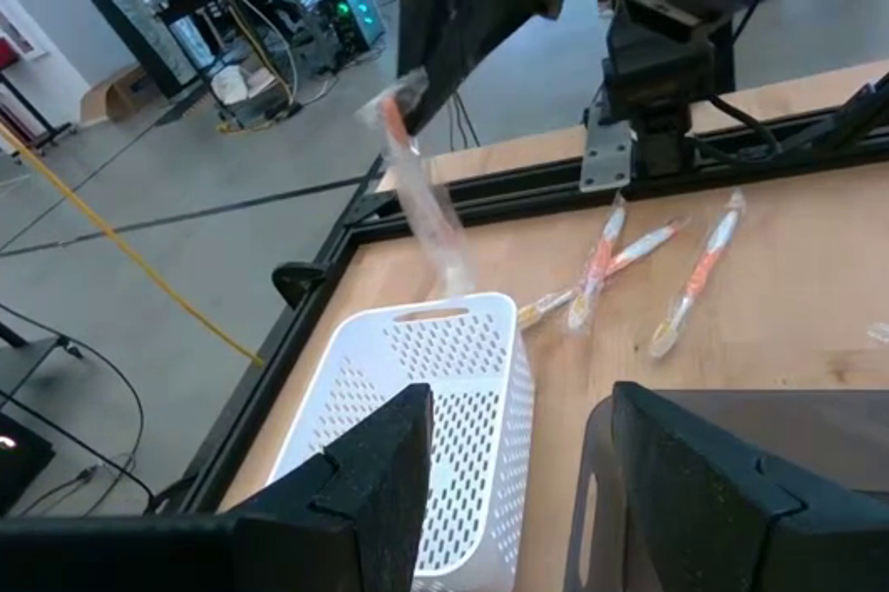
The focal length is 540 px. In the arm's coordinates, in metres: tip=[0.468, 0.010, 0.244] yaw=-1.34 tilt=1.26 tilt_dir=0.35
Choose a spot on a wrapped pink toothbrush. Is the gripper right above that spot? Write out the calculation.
Wrapped pink toothbrush: at (417, 174)
Spot straight below the gripper: below the picture
Gap right in the picture ≈ -0.034 m
Gap up in the picture ≈ 0.131 m
Picture right, in the arm's axes = (cos(yaw), sin(yaw)) = (cos(-1.34), sin(-1.34)) = (0.229, -0.973)
Picture up, in the arm's axes = (-sin(yaw), cos(yaw)) = (0.973, 0.229)
Move = gap right × picture right + gap up × picture up = -0.034 × (0.229, -0.973) + 0.131 × (0.973, 0.229) = (0.120, 0.063) m
Target = tip + move = (0.468, 0.010) + (0.120, 0.063) = (0.588, 0.073) m
Length of the move = √(0.120² + 0.063²) = 0.136 m
Lined up (within 0.02 m)? 0.136 ≥ 0.02, so no
